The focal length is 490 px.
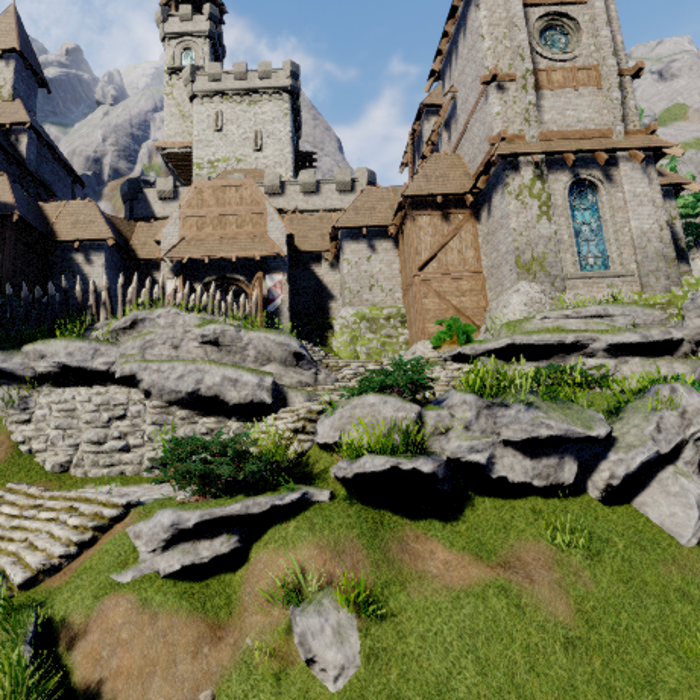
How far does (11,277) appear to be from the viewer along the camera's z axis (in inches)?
798

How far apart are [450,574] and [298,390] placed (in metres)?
8.48

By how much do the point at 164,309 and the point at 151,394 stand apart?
2.92m

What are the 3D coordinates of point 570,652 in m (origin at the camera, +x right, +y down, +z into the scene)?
(3.02, 4.19, 7.18)

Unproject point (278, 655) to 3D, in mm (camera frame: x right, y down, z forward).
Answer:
(-1058, 4365, 7039)

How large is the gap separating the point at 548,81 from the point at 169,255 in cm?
1827

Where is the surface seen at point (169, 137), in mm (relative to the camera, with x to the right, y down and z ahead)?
(-19226, -22484, 49198)

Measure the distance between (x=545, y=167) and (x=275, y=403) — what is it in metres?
13.8

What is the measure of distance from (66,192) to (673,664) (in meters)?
38.4

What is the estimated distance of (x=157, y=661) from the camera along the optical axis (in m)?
6.90

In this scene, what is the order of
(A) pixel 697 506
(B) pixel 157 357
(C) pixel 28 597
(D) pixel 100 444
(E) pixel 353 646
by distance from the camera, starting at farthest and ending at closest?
1. (B) pixel 157 357
2. (D) pixel 100 444
3. (A) pixel 697 506
4. (C) pixel 28 597
5. (E) pixel 353 646

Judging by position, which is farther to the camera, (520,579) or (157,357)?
(157,357)

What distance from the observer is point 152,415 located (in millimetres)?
14323

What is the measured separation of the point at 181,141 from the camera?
48.8 metres

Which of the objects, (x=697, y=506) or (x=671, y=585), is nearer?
(x=671, y=585)

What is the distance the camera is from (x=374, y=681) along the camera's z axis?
22.1 feet

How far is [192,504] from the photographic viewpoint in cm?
808

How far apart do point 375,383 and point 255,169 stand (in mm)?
42219

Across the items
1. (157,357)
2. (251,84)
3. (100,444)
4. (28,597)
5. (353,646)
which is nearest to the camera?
(353,646)

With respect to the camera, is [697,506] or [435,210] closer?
[697,506]

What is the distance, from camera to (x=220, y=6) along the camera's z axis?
55.2 m

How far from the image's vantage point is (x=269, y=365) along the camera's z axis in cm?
1590

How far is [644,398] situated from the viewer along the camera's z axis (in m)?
10.7
